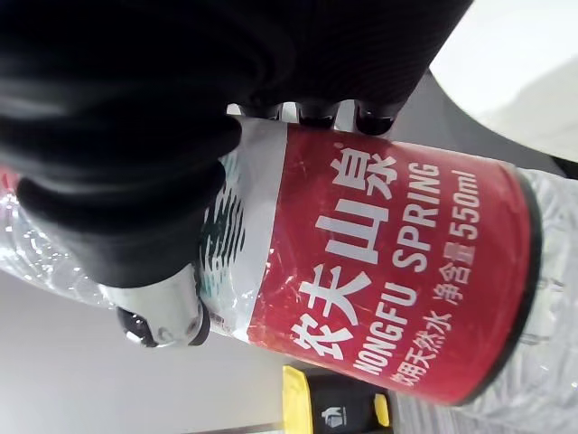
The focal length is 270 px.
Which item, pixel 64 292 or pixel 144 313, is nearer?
pixel 144 313

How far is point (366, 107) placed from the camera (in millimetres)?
88

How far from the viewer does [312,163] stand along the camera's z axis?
8.6cm

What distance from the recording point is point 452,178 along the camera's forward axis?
8.3cm

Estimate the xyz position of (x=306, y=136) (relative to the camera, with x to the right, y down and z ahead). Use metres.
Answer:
(0.008, -0.029, 0.090)

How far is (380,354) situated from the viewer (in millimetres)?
79

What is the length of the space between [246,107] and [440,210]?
65 millimetres

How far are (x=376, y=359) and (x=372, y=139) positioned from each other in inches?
2.71

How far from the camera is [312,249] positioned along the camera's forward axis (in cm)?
7.9

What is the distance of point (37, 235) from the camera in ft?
0.306

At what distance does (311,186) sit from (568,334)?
79 mm

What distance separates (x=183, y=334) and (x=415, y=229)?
0.078m

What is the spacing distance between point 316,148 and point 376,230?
1.27 inches

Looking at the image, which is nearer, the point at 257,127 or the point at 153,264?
the point at 153,264

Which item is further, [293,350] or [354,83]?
[293,350]

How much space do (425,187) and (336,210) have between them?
0.028 metres

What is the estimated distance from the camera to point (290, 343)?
87mm

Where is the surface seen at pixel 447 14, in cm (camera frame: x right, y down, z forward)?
(3.0, -3.7, 4.9)

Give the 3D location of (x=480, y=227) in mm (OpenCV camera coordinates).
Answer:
(56, 1, 76)

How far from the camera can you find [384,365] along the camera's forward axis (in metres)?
0.081

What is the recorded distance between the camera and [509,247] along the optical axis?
0.075 meters
